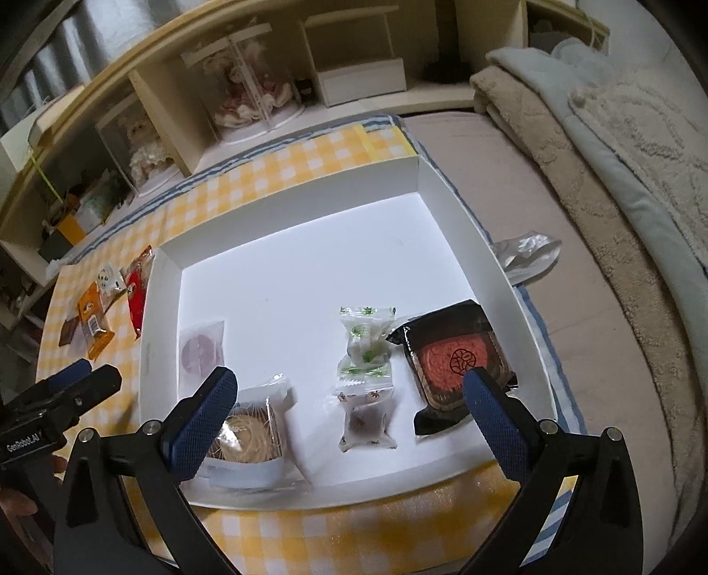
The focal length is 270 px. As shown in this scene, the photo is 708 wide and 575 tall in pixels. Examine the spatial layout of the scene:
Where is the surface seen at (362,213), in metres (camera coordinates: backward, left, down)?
(-0.285, -0.016, -0.082)

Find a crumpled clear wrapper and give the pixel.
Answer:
(526,254)

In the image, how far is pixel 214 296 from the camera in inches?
10.59

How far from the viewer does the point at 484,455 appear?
15.0cm

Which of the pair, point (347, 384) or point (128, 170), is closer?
point (347, 384)

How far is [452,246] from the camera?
24.4 cm

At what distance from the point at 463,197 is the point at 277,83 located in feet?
1.313

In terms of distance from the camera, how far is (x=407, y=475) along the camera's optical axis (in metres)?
0.158

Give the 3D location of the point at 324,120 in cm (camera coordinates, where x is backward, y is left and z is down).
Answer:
(-41.1, 4.2, -29.6)

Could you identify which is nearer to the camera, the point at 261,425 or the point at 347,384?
the point at 261,425

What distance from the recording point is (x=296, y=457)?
181 millimetres

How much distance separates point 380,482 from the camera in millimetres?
156

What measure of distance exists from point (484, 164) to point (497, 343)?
0.921ft

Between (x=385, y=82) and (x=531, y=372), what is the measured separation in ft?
1.760

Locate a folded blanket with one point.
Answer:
(597, 155)

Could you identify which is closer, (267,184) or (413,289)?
(413,289)

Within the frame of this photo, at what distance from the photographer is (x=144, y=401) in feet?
0.592

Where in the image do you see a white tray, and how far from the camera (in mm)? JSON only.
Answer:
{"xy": [447, 190], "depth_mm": 226}

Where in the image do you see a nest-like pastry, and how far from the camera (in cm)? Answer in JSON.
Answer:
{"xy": [248, 436], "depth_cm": 16.8}

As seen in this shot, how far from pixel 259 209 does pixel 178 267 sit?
131 mm

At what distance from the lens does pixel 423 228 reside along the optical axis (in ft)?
0.867

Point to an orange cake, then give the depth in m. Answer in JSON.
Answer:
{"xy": [455, 361], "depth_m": 0.169}

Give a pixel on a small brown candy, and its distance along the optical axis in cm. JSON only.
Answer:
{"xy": [365, 423], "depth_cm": 16.7}
